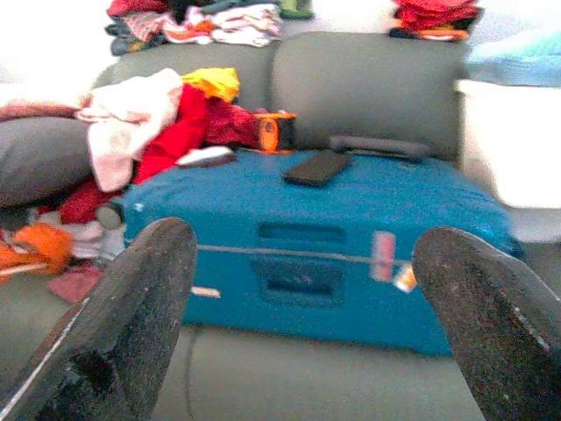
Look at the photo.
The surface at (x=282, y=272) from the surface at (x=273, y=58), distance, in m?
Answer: roughly 0.742 meters
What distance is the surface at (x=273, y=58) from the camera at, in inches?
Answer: roughly 41.6 inches
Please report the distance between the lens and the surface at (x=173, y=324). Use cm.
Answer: roughly 8.3 centimeters
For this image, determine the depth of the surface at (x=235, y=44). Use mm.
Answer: roughly 1081 millimeters
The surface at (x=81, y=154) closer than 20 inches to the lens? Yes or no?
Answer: no
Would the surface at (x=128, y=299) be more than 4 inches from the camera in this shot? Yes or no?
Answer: no
